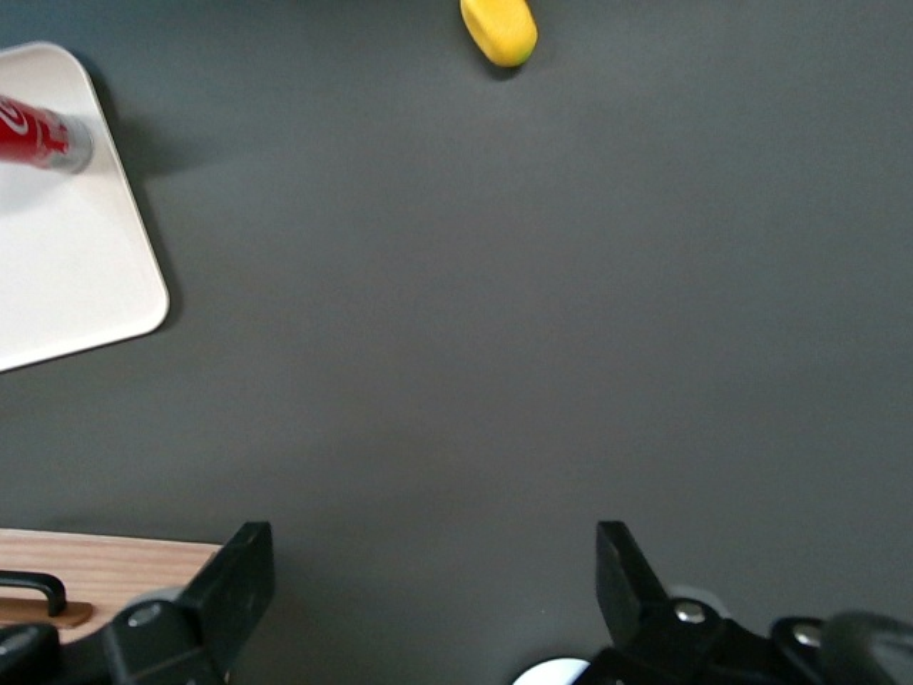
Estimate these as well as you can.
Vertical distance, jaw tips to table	40 cm.
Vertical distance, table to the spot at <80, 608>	12 cm.
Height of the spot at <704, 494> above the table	0 cm.
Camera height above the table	54 cm.
